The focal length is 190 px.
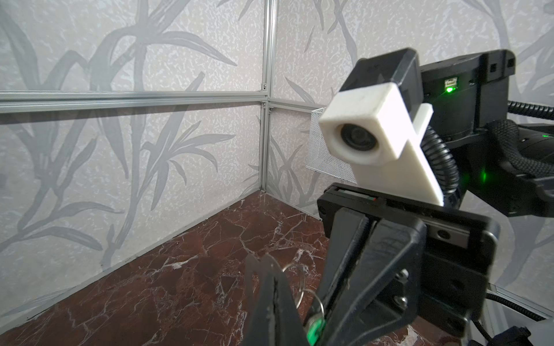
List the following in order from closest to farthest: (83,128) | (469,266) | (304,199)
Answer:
1. (469,266)
2. (83,128)
3. (304,199)

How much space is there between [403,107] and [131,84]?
562mm

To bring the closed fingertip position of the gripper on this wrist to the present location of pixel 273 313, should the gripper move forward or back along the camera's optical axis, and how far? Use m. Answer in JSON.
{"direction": "back", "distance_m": 0.022}

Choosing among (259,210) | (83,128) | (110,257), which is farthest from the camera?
(259,210)

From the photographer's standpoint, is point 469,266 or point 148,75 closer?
point 469,266

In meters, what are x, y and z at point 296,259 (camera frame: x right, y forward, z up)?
(0.060, 0.563, -0.237)

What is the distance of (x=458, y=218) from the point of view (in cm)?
10.6

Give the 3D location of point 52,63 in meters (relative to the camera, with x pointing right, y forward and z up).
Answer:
(-0.405, 0.352, 0.185)

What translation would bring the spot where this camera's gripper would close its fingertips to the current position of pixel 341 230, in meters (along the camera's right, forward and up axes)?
(0.043, 0.032, 0.015)

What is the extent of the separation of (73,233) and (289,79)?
0.748 metres

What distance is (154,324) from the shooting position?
394 mm

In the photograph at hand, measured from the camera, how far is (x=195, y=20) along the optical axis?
20.58 inches

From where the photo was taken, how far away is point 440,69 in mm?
134

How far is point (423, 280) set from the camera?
0.404 ft

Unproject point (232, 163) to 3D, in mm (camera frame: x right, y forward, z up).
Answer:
(-173, 784, 34)

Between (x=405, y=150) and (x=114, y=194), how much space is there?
614mm

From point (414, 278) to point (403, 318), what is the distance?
1.03 inches

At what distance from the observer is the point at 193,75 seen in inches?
22.06

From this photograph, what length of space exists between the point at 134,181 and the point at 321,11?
0.722 metres

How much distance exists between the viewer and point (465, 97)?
0.139 m

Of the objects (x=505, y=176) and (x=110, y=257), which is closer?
(x=505, y=176)

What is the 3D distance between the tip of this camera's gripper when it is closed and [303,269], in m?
0.475

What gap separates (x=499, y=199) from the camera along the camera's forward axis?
15.5cm

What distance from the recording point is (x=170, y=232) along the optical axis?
2.084ft

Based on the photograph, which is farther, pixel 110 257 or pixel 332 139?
pixel 110 257

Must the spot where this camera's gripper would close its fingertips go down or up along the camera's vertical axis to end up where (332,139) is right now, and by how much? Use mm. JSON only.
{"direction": "up", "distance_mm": 67}

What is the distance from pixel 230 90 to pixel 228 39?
0.140 meters
